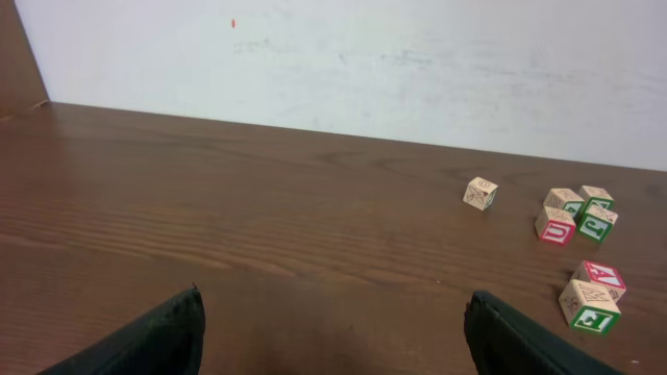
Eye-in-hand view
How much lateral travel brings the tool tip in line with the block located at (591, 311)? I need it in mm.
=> right by 218
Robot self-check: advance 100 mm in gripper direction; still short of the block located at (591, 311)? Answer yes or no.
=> Yes.
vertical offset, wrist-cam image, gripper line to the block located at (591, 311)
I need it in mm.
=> down by 149
